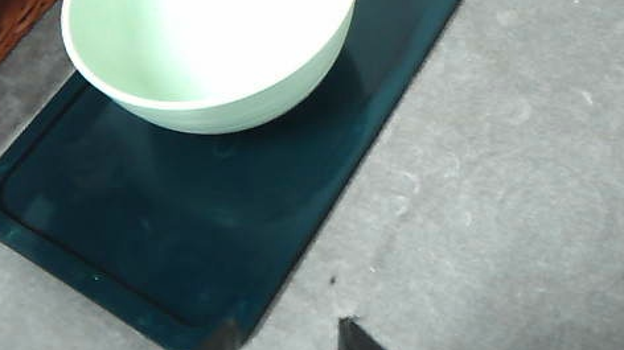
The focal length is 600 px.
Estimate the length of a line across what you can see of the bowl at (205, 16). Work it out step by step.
Actual size ≈ 12.6 cm
Edges: (62, 7), (352, 7)
Size in the image = 352 - 62 = 290 px
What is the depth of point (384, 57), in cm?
30.0
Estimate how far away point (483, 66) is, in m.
0.292
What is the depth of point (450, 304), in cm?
24.5
